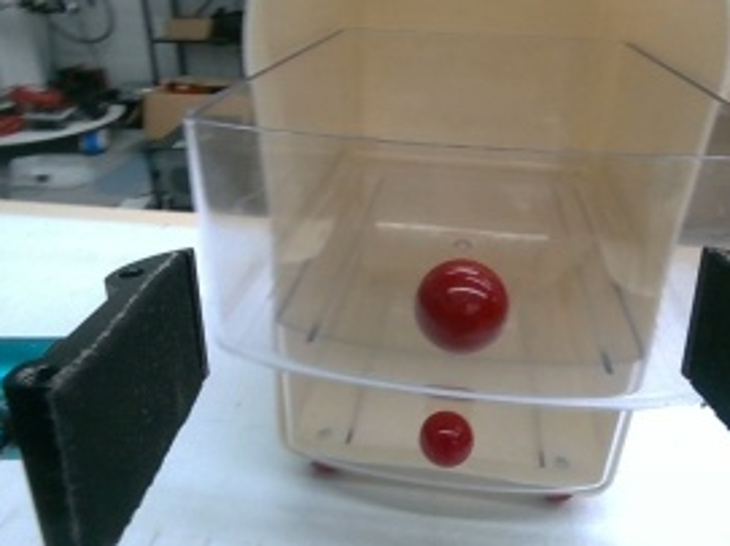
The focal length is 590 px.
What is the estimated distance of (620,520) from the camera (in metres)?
0.21

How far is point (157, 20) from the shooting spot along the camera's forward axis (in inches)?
123.54

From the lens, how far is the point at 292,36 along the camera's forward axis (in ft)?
0.66

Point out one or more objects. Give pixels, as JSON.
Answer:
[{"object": "red knob", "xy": [461, 305]}]

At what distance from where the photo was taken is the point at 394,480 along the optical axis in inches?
8.86

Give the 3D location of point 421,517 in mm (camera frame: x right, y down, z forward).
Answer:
(20, 87, 211)

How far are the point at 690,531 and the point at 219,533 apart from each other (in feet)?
0.54

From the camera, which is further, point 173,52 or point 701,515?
point 173,52

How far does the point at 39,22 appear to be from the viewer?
3.09 m

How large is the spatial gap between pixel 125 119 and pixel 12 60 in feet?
1.92

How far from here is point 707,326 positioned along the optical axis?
3.65 inches

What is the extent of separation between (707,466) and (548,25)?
8.16 inches

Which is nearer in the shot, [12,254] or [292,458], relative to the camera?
[292,458]

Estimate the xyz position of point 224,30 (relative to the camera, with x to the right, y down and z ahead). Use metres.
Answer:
(-0.740, -1.286, 3.076)

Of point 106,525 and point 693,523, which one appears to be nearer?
point 106,525

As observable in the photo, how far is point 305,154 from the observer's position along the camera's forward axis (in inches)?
4.88

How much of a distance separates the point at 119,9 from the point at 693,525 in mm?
3563

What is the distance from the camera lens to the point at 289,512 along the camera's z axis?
0.701 ft
